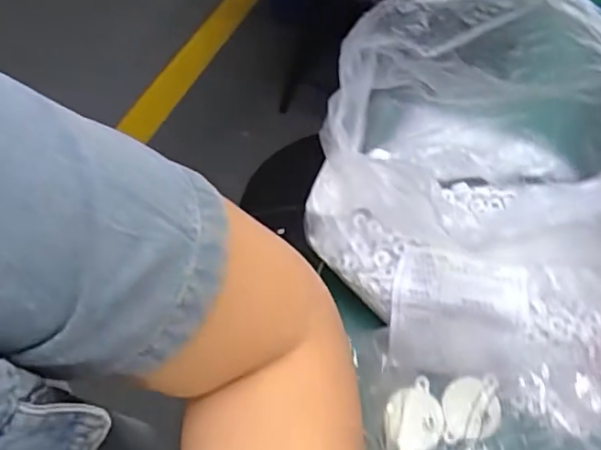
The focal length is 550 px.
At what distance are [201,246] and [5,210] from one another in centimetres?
8.0

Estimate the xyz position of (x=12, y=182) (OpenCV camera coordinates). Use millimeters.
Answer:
(-92, -15, 188)

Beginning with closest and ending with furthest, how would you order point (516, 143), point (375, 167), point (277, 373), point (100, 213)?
1. point (100, 213)
2. point (277, 373)
3. point (375, 167)
4. point (516, 143)

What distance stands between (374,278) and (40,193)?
20.7 cm

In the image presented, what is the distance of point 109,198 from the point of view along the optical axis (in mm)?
213

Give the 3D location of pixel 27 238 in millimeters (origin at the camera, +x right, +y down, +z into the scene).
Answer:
(-88, 3, 194)

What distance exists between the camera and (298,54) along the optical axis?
134.0 cm

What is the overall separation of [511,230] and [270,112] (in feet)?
4.089

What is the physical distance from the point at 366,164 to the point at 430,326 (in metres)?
0.106

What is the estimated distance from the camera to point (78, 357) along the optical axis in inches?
9.00

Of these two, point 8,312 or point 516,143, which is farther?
point 516,143

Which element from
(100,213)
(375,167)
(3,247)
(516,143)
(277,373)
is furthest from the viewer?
(516,143)

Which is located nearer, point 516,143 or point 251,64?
point 516,143

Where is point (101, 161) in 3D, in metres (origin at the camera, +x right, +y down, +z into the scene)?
(-0.073, -0.025, 0.214)

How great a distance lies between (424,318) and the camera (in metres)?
0.326

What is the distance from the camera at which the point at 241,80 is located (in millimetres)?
1455

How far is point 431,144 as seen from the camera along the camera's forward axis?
39.0cm

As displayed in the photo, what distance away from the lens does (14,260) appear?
0.194 m

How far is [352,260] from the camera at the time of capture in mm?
359

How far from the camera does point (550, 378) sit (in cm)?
32.0

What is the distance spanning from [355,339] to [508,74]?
0.184 meters

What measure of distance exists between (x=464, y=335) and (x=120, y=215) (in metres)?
0.209

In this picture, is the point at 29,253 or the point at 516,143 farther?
the point at 516,143
